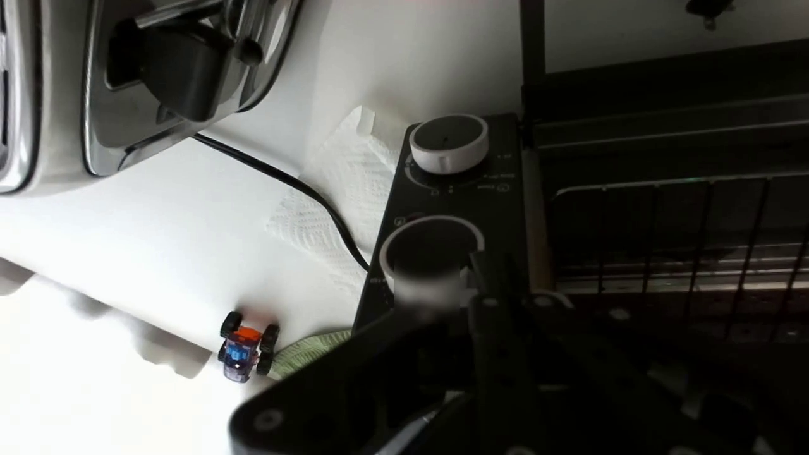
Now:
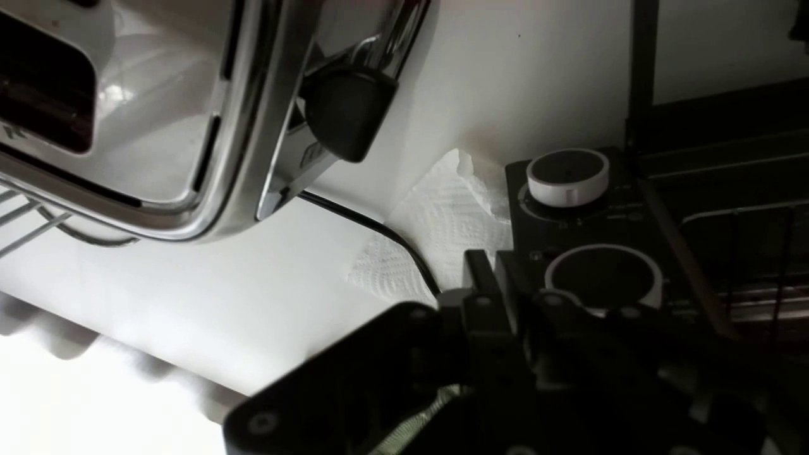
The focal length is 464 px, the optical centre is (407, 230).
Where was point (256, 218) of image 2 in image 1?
[94, 174]
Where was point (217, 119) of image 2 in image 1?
[5, 72]
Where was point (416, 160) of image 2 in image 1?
[325, 115]
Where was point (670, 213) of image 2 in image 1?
[542, 186]
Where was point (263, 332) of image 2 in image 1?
[192, 278]
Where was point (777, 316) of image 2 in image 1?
[646, 289]
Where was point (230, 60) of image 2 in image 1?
[2, 13]
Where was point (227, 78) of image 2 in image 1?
[4, 31]
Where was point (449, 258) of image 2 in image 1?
[364, 215]
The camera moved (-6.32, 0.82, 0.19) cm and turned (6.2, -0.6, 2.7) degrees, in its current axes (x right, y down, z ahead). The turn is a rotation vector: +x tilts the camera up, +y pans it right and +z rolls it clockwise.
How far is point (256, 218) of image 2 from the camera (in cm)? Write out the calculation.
Same point in image 1: (94, 174)
Lens distortion: small
Corrected for the turn = (94, 174) rotated by (-6.2, 0.6, -2.7) degrees = (102, 239)
Disparity in x = 102 − 256 = -154 px
Pixels from centre = 102 − 407 = -305 px
Depth = (focal length × move right − pixels from centre × move ahead) / disparity = (464 × (-6.32) − (-305) × 0.19) / (-154) = (-2932.48 − (-57.95)) / (-154) = -2874.53 / (-154) = 18.7 cm
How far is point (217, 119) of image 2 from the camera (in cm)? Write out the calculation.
Same point in image 1: (5, 72)
Lens distortion: small
Corrected for the turn = (5, 72) rotated by (-6.2, 0.6, -2.7) degrees = (19, 145)
Disparity in x = 19 − 217 = -198 px
Pixels from centre = 19 − 407 = -388 px
Depth = (focal length × move right − pixels from centre × move ahead) / disparity = (464 × (-6.32) − (-388) × 0.19) / (-198) = (-2932.48 − (-73.72)) / (-198) = -2858.76 / (-198) = 14.4 cm
